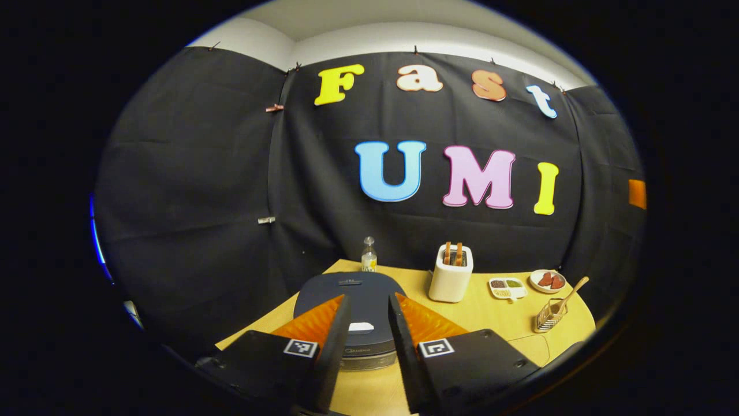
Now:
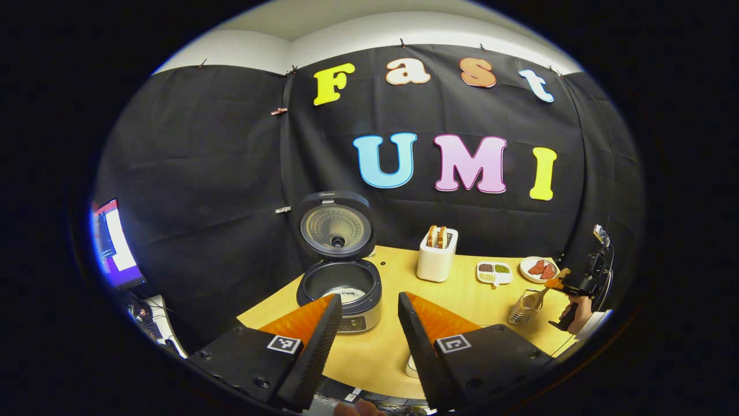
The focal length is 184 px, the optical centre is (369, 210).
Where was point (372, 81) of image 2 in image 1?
[381, 85]
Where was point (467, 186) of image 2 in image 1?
[476, 201]
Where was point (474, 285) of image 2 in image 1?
[491, 301]
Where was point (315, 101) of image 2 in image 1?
[316, 101]
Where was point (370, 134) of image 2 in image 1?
[375, 141]
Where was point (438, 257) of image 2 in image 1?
[456, 276]
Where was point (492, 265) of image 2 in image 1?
[503, 281]
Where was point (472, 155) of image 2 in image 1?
[482, 168]
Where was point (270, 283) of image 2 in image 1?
[250, 305]
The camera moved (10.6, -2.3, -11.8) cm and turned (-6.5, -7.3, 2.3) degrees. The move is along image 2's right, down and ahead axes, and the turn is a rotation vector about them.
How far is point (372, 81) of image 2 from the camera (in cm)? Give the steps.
In image 1: (381, 85)
Lens distortion: too large to triangulate
Estimated depth ≈ 76.9 cm
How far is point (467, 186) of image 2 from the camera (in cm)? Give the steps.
In image 1: (476, 201)
Lens distortion: too large to triangulate
Estimated depth ≈ 78.8 cm
